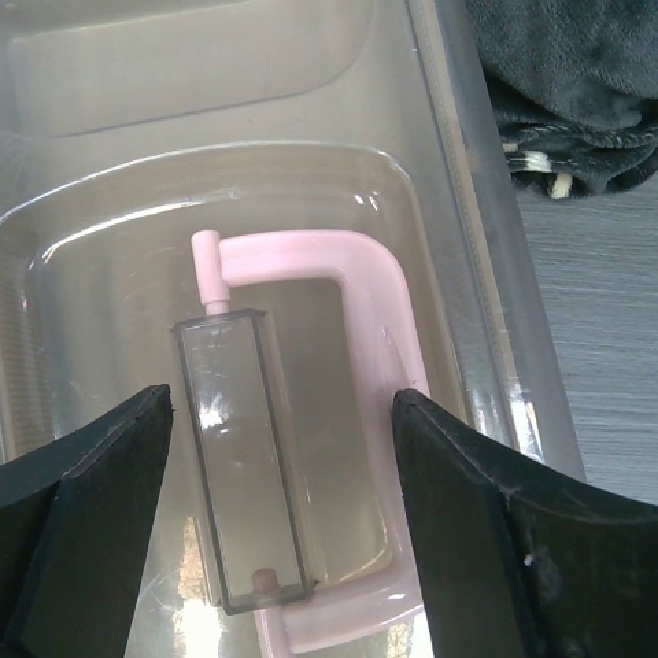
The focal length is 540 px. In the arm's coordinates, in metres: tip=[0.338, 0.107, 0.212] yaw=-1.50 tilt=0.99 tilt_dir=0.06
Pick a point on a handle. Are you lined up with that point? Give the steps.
Handle: at (370, 343)
Going straight down, the gripper lands at: (279, 399)
Error right in the image ≈ 0.024 m
Error up in the image ≈ 0.015 m
Image right, in the arm's axes = (cos(yaw), sin(yaw)) = (cos(-1.50), sin(-1.50)) = (0.071, -0.997)
Image up, in the arm's axes = (-sin(yaw), cos(yaw)) = (0.997, 0.071)
Move = error right × image right + error up × image up = 0.024 × (0.071, -0.997) + 0.015 × (0.997, 0.071) = (0.017, -0.023) m
Goal = tip + move = (0.338, 0.107) + (0.017, -0.023) = (0.355, 0.084) m
Distance to move = √(0.017² + (-0.023)²) = 0.029 m
Lined up (within 0.02 m)? 0.029 ≥ 0.02, so no
